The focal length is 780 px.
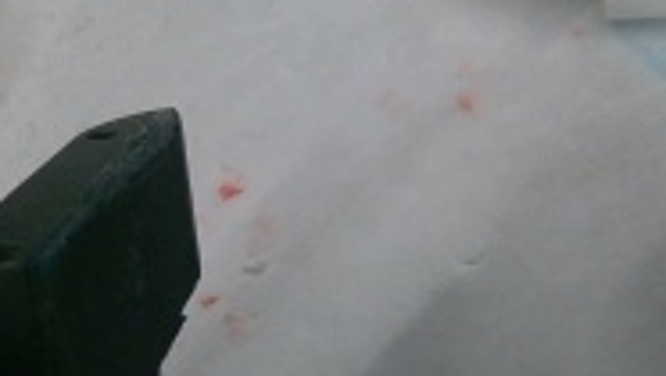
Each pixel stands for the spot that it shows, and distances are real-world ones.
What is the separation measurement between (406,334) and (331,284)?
0.053ft

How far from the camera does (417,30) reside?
0.485 ft

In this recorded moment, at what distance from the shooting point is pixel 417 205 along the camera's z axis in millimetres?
130

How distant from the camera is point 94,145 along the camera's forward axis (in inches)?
3.91

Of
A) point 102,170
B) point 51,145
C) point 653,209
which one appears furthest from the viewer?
point 51,145

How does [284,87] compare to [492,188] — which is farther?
[284,87]

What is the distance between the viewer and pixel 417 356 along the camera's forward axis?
118 mm

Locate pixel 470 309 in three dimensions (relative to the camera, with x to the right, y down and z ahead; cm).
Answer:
(2.1, 1.9, 11.8)

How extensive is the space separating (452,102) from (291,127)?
0.031 meters

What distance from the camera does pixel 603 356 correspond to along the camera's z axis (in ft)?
0.354

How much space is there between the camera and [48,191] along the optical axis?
0.287 feet

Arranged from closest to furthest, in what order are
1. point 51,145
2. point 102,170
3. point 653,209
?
point 102,170, point 653,209, point 51,145

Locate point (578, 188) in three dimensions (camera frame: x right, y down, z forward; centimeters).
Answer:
(3.9, 0.0, 12.1)

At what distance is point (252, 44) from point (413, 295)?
0.217ft

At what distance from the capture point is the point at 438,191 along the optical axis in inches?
5.12

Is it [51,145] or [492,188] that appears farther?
[51,145]

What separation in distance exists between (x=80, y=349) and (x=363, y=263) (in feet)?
0.189

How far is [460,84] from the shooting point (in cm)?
13.9

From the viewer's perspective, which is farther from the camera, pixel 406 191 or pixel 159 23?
pixel 159 23

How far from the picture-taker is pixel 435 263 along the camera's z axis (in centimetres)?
12.4

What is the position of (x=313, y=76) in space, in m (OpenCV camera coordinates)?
(-0.003, -0.021, 0.151)

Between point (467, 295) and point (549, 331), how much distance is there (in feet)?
0.046

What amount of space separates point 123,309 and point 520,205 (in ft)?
0.211
